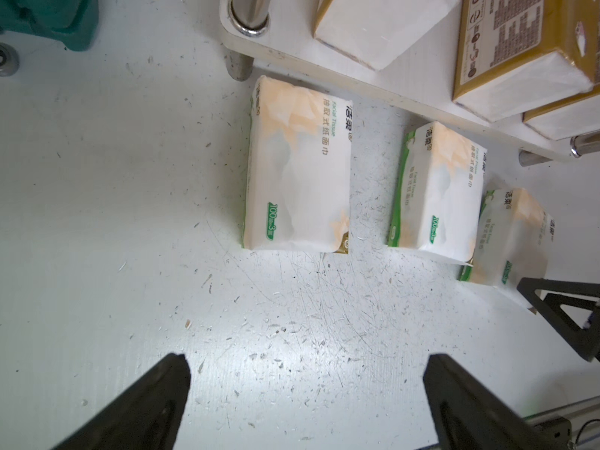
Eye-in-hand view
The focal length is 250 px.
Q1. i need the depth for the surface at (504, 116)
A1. The distance between the lens and the surface at (504, 116) is 26.5 centimetres.

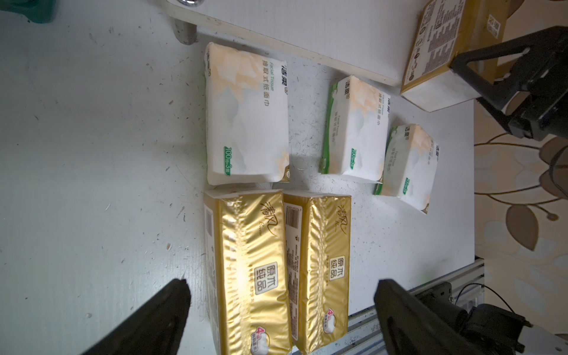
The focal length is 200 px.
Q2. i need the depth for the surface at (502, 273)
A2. The distance between the lens and the surface at (502, 273) is 55.8 centimetres.

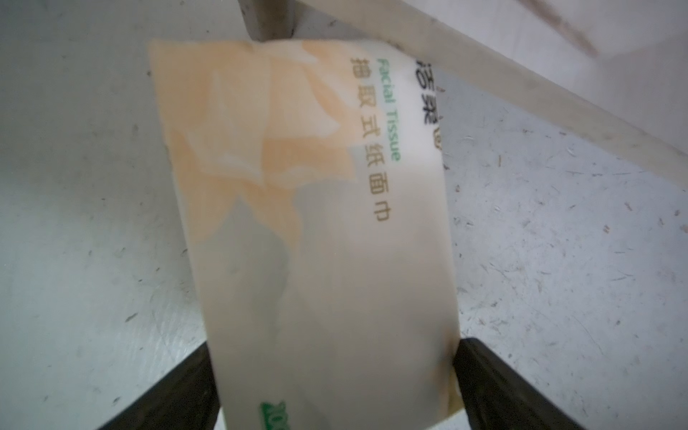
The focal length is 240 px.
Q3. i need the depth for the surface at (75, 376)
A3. The distance between the lens and the surface at (75, 376) is 11.0 centimetres.

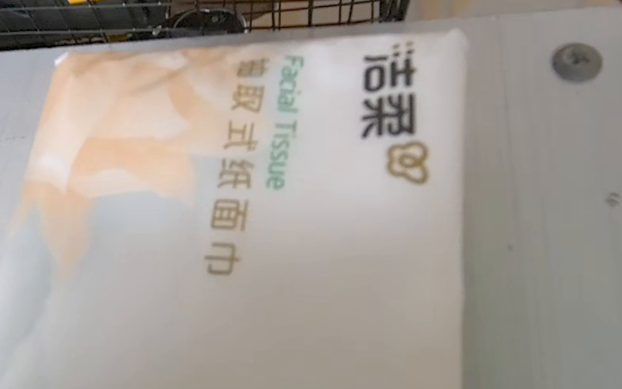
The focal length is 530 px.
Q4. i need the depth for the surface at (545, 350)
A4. The distance between the lens and the surface at (545, 350) is 14.3 centimetres.

